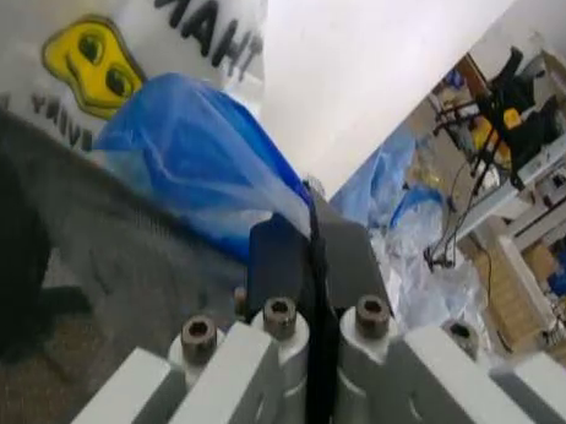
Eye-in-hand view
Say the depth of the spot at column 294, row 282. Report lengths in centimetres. About 10.3 centimetres
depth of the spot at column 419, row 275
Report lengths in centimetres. About 108.3 centimetres
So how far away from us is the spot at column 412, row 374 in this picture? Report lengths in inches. About 2.9 inches
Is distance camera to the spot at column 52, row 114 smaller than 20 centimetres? No
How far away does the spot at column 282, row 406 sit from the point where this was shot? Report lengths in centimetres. About 8.7 centimetres
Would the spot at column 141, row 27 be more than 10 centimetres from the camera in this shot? Yes
